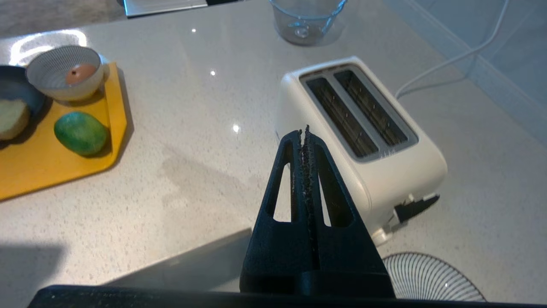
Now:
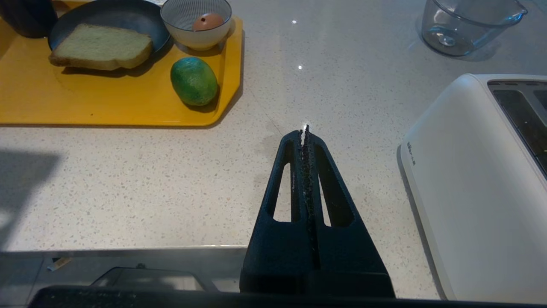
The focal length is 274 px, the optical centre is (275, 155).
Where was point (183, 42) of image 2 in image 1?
[62, 98]
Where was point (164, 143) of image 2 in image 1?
[70, 197]
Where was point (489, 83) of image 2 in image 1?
[300, 77]
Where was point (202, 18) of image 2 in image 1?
[73, 71]
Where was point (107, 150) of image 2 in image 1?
[12, 222]
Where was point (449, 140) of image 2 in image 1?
[293, 124]
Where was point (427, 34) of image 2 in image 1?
[285, 32]
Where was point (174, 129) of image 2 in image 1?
[76, 181]
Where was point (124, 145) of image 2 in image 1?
[29, 211]
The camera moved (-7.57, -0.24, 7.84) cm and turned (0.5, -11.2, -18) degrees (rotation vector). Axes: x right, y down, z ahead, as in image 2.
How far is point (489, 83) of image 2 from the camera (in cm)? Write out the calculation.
In image 1: (300, 77)
Lens distortion: small
Without the rotation = (300, 77) rotated by (-0.5, 11.2, 18) degrees = (379, 97)
Parallax in x = 379 - 489 = -110 px
Pixels from centre = 379 - 275 = 104 px
Depth = (focal length × move right - pixels from centre × move ahead) / parallax = (274 × (-7.57) - 104 × 7.84) / (-110) = (-2074.18 - 815.36) / (-110) = -2889.54 / (-110) = 26.3 cm
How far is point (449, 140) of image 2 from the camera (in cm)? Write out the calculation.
In image 1: (293, 124)
Lens distortion: small
Without the rotation = (293, 124) rotated by (-0.5, 11.2, 18) degrees = (356, 141)
Parallax in x = 356 - 449 = -93 px
Pixels from centre = 356 - 275 = 81 px
Depth = (focal length × move right - pixels from centre × move ahead) / parallax = (274 × (-7.57) - 81 × 7.84) / (-93) = (-2074.18 - 635.04) / (-93) = -2709.22 / (-93) = 29.1 cm
